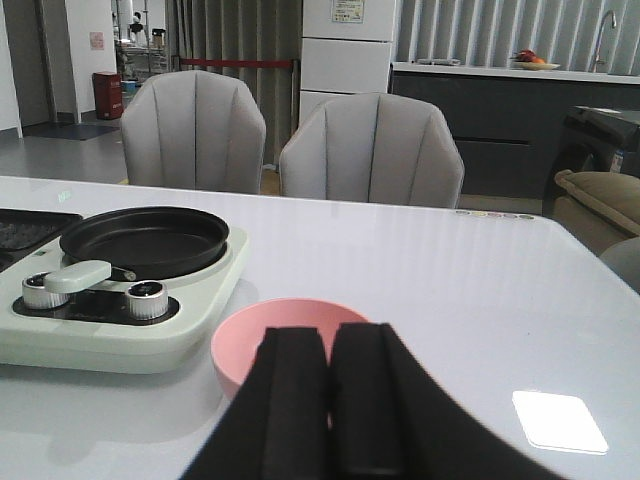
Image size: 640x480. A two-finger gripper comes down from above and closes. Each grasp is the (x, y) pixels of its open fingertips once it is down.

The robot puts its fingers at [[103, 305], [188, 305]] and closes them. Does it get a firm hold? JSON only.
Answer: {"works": true}

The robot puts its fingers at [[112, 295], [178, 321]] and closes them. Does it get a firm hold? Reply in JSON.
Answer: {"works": true}

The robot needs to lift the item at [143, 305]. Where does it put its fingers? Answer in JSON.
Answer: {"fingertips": [[109, 310], [181, 301]]}

